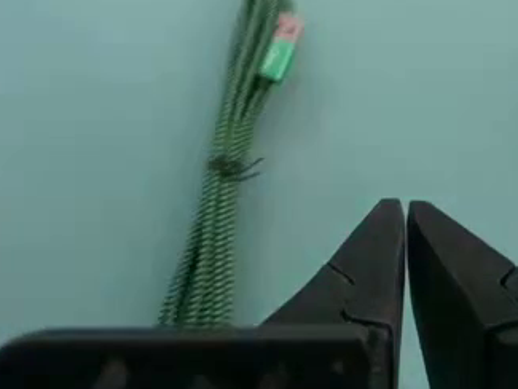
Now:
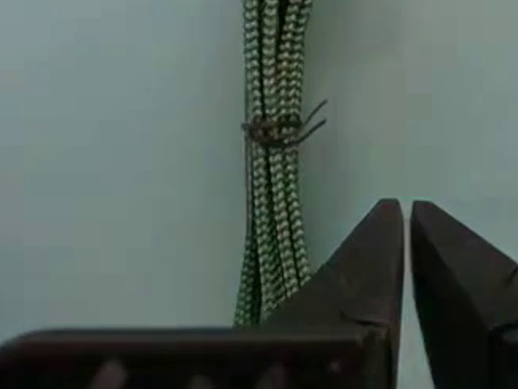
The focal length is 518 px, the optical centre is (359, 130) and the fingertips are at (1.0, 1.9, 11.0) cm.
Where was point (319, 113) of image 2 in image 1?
[260, 165]
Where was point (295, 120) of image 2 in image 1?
[245, 164]
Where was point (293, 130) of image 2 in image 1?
[243, 169]
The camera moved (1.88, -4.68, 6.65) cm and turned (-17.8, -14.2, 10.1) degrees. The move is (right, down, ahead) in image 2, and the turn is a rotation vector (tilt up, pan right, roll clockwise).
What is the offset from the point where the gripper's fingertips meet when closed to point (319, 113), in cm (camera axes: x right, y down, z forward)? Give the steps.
In image 1: (260, 165)
Lens distortion: small
Corrected for the turn = (260, 165) rotated by (17.8, 14.2, -10.1) degrees = (382, 8)
Shift in y = 8 - 113 = -105 px
Pixels from centre = 8 - 130 = -122 px
Depth = (focal length · move down - pixels from centre · move ahead) / shift = (518 · (-4.68) - (-122) · 6.65) / (-105) = (-2424.24 - (-811.3)) / (-105) = -1612.94 / (-105) = 15.4 cm
Right of the camera = (x - centre x) · depth / focal length = (319 - 359) · 15.4 / 518 = -1.2 cm
Down from the camera = (y - centre y) · depth / focal length = (113 - 130) · 15.4 / 518 = -0.5 cm
Offset = (right, down, depth) - fingertips = (-1.2, -0.5, 15.4) - (1.0, 1.9, 11.0) = (-2.2, -2.4, 4.4) cm
Would closing now pinch that exact spot? no
